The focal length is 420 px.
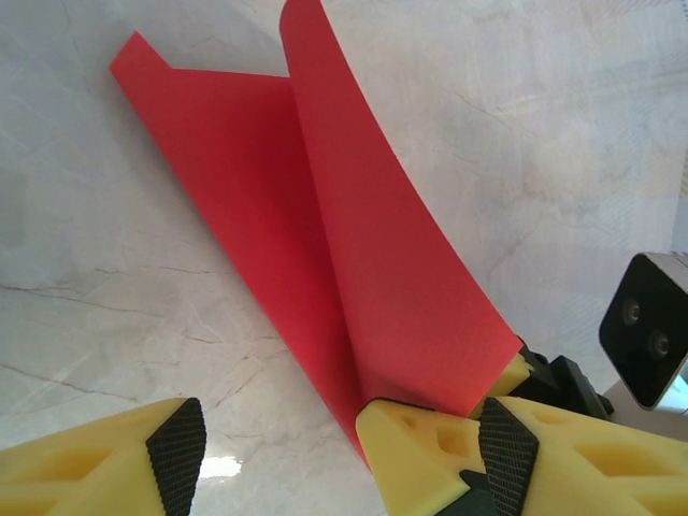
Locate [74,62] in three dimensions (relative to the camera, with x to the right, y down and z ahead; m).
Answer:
(-0.071, -0.053, 0.112)

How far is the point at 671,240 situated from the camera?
0.603 meters

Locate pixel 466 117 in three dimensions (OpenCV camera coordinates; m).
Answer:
(0.071, -0.079, 0.233)

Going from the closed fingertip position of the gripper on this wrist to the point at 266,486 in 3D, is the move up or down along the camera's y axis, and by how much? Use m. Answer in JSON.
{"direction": "down", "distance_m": 0.055}

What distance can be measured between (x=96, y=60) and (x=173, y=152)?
0.100ft

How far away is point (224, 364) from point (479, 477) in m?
0.090

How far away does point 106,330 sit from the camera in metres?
0.123

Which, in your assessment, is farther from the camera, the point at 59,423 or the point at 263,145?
the point at 263,145

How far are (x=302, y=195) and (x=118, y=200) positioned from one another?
62 mm

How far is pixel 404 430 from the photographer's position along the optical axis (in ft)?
0.432

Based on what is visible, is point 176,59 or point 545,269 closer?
point 176,59

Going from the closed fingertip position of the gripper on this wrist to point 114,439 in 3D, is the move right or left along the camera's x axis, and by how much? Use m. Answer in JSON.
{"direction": "left", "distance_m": 0.039}

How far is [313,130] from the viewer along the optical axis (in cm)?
12.0

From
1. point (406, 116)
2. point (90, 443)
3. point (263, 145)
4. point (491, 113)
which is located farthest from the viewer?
point (491, 113)

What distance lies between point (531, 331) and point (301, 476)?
0.708ft

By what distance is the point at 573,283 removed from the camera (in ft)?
1.189

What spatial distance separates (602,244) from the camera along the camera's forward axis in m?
0.405

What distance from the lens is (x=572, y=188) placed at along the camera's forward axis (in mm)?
344

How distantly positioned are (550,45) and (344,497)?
1.040ft

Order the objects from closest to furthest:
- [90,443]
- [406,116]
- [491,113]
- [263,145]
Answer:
[90,443] < [263,145] < [406,116] < [491,113]

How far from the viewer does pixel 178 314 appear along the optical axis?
13.7 cm

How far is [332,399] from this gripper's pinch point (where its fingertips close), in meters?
0.084

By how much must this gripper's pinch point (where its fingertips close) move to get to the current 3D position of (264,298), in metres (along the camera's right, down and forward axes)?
(-0.027, -0.021, 0.062)

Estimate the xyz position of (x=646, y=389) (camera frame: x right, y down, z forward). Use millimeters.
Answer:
(102, 43, 139)

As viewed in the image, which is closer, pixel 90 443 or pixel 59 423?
pixel 90 443

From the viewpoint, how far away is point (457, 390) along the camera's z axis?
0.135 metres

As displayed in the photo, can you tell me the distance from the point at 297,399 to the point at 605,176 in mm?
375
